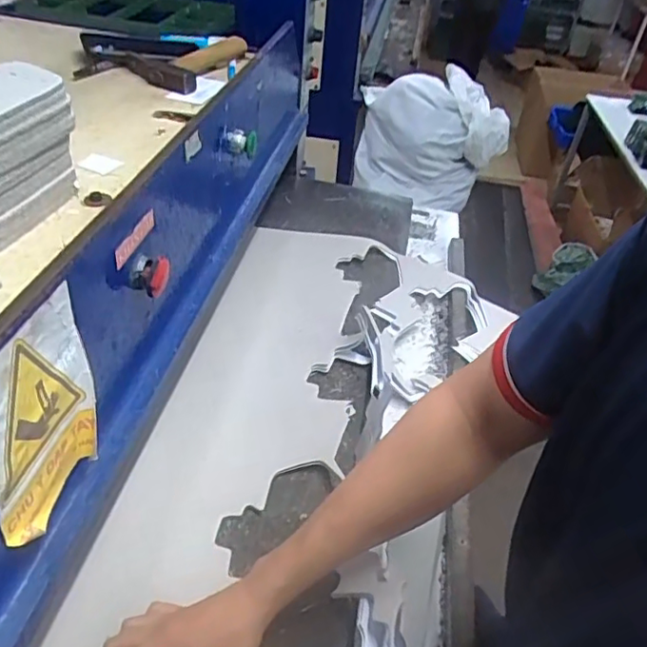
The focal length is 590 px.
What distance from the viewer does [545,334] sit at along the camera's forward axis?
390mm

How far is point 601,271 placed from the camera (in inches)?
13.96

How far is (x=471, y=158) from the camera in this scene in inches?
66.16

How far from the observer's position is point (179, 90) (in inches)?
28.13

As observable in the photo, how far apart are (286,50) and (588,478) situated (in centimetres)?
94.9

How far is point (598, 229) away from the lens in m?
2.637

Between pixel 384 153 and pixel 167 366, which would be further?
pixel 384 153

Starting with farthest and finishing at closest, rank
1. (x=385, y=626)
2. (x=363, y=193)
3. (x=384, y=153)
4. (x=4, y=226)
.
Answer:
(x=384, y=153) → (x=363, y=193) → (x=385, y=626) → (x=4, y=226)

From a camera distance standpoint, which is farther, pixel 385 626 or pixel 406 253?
pixel 406 253

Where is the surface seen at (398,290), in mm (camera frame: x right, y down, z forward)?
(125, -55, 991)

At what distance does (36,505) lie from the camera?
443mm

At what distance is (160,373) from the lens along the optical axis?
0.621 metres

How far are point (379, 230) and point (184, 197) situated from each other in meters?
0.576

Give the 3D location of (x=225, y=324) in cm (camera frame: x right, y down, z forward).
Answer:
(-15.8, 0.2, 94.5)

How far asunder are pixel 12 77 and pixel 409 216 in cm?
87.5

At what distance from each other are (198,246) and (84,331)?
0.273 metres

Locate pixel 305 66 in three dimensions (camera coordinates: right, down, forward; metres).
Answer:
(-0.036, -0.528, 1.211)

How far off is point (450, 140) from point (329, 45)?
43.8 cm

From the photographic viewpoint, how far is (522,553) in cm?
41.5

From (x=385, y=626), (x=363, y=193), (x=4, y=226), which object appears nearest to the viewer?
(x=4, y=226)

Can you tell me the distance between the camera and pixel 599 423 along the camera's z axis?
30.2 centimetres

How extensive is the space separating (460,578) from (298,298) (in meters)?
0.563

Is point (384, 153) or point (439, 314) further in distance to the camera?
point (384, 153)
